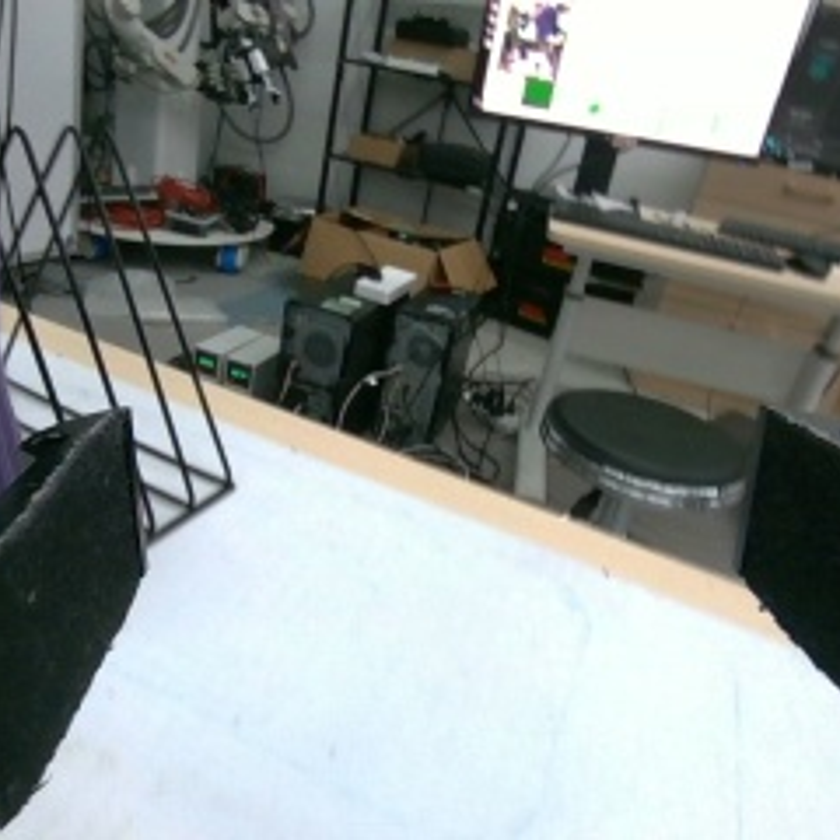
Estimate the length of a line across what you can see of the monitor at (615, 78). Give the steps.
Actual size ≈ 60.0 cm
Opposite edges: (477, 78), (782, 78)
Size in the image = 782 − 477 = 305 px
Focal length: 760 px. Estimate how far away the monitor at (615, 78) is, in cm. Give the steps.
Depth = focal length × actual size / size in the image = 760 × 60.0 / 305 = 149.5 cm
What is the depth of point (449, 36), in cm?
297.8
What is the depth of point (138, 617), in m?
0.331
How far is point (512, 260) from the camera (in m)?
2.871
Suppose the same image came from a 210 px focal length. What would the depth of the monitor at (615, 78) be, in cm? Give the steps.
Depth = focal length × actual size / size in the image = 210 × 60.0 / 305 = 41.3 cm
